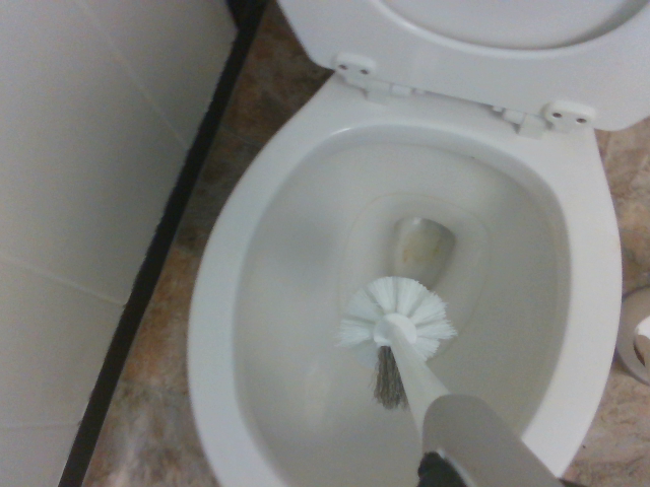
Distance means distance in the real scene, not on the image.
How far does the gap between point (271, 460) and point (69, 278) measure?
0.338 meters

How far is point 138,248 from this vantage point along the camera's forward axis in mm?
815

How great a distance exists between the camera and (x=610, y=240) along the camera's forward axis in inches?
20.77

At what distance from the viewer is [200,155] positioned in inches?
36.43

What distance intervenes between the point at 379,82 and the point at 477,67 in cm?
8.9

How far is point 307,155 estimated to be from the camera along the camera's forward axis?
569 millimetres

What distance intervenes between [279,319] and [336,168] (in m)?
0.161

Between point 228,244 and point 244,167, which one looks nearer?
point 228,244

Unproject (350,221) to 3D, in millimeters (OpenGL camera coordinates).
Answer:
(27, 18, -680)

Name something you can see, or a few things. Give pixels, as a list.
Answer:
- bristles (411, 297)

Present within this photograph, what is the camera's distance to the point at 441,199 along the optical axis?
66.4cm

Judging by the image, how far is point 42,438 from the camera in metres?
0.760

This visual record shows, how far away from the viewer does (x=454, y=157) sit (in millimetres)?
596

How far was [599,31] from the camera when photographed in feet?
1.353

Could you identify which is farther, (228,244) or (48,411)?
(48,411)

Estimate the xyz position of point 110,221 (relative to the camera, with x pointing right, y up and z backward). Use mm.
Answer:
(-259, 20, -743)

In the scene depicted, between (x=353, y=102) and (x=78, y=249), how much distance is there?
0.367m

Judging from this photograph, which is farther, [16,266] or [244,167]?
[244,167]
